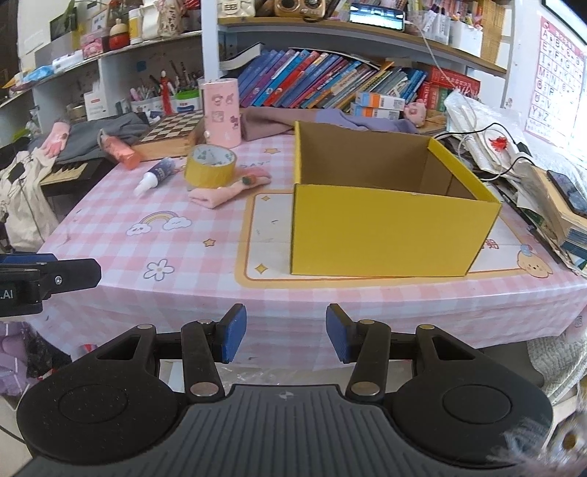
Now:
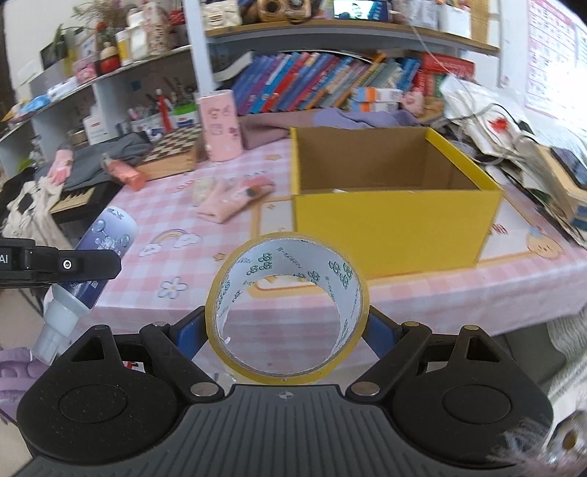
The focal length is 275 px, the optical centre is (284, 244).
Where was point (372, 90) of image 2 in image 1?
[376, 96]
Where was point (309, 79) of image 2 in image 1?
[315, 78]
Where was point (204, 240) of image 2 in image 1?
[194, 225]
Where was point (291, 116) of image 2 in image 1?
[293, 113]
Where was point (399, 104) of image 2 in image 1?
[401, 112]
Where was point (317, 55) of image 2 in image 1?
[326, 56]
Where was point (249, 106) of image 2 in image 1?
[252, 98]
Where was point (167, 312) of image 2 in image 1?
[151, 294]
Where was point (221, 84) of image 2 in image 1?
[227, 73]
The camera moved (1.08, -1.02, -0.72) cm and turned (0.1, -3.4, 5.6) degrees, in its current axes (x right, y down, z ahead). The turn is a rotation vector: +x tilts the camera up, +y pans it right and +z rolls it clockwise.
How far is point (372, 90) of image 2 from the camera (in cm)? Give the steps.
Match in image 1: (376, 96)
Lens distortion: too large to triangulate
Depth by eye ≈ 66.4 cm
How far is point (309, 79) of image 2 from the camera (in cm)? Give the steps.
Match in image 1: (315, 78)
Lens distortion: too large to triangulate
Depth by eye ≈ 70.3 cm
